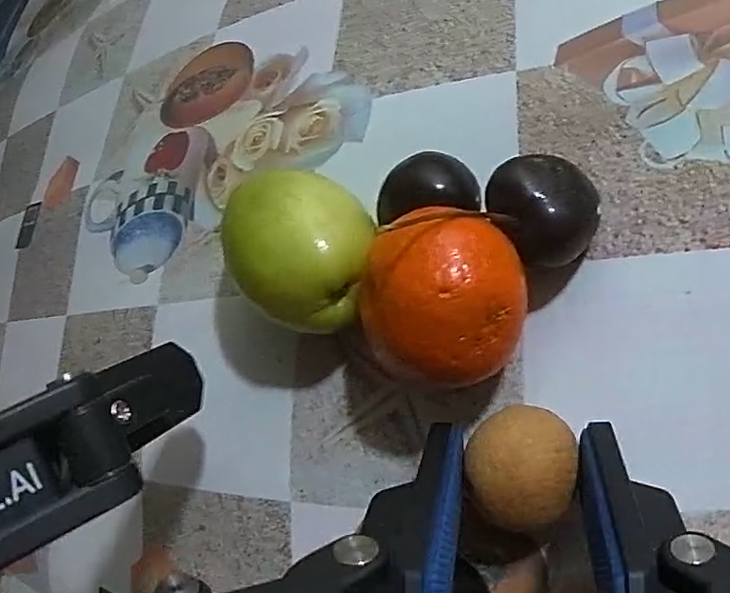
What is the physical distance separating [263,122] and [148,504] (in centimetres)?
13.8

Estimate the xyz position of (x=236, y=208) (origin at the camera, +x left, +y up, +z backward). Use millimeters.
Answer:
(34, 22, -150)

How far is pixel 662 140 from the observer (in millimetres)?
131

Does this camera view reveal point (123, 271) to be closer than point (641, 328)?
No

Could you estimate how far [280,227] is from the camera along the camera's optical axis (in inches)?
5.43

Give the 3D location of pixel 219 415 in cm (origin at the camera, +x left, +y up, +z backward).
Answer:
(4.7, -3.6, -17.7)

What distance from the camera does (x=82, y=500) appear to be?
0.090m

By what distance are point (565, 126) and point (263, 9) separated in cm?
14.8

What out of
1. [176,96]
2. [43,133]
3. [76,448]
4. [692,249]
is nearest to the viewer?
[76,448]

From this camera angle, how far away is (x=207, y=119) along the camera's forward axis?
221 millimetres

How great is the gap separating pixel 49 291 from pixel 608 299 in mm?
241

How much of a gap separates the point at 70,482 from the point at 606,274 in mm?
124

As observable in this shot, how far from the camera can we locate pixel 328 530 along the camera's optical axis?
0.487ft

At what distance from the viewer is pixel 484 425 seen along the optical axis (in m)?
0.115

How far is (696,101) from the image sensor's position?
0.423ft

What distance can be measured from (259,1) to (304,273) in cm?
15.7

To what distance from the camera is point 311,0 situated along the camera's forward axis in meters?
0.211

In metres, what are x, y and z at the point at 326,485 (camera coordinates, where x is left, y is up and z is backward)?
(0.012, -0.050, -0.152)

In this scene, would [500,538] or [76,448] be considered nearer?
[76,448]

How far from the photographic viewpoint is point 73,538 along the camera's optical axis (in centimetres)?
20.1

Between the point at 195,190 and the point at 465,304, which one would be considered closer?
the point at 465,304

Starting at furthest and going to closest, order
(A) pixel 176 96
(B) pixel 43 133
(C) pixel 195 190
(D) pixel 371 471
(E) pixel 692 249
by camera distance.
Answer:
(B) pixel 43 133
(A) pixel 176 96
(C) pixel 195 190
(D) pixel 371 471
(E) pixel 692 249
